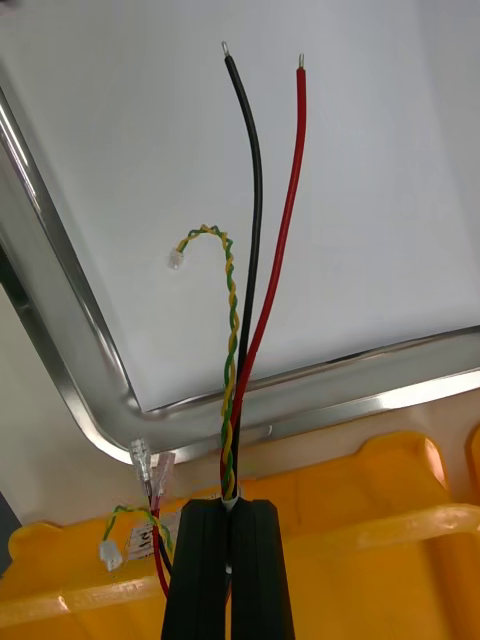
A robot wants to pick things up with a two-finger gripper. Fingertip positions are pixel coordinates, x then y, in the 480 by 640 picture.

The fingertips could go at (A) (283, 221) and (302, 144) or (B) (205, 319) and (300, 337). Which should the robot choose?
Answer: B

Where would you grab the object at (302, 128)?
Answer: [[258, 200], [315, 213]]

